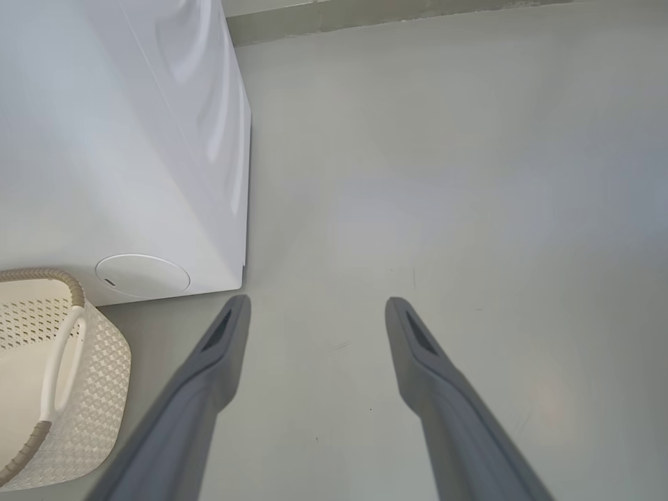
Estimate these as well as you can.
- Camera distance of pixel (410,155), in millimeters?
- 579mm
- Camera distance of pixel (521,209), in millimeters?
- 496mm
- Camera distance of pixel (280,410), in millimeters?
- 373mm
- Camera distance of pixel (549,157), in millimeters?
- 548mm
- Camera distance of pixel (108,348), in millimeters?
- 360mm
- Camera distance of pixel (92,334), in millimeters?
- 330mm
